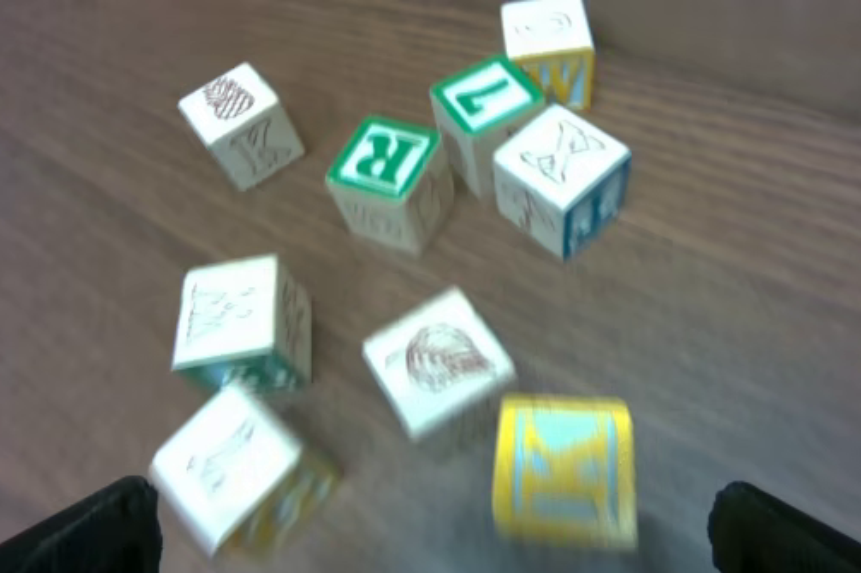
The width of the yellow cube at [565, 450] is twenty-nine millimetres.
Weighing the white cube at [235, 112] against the yellow cube at [565, 450] for camera distance, the nearer is the yellow cube.
The physical width of the white cube at [235, 112] comes out to twenty-nine millimetres.
